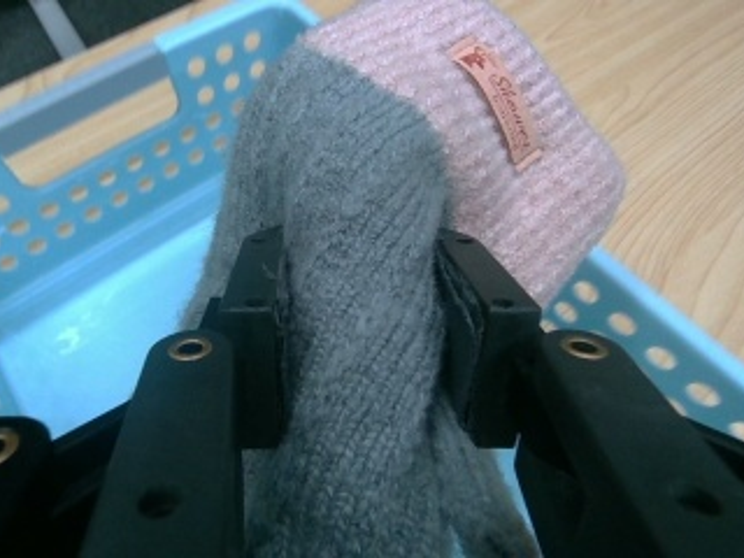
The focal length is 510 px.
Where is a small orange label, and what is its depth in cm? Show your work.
Position in the image: (477, 61)
Edge pixels: (467, 41), (536, 159)
Size in pixels = sqrt((536 - 467)^2 + (159 - 41)^2) = 137 px
Physical size: about 2.8 cm
Depth = focal length * physical size / size in pixels = 510 * 2.8 / 137 = 10.4 cm
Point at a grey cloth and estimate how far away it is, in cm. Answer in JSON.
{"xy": [375, 482], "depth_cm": 7.8}
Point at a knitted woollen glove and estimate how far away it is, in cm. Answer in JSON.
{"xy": [373, 161], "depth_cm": 9.0}
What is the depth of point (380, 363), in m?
0.082
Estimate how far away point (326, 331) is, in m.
0.084
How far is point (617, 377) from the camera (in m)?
0.065
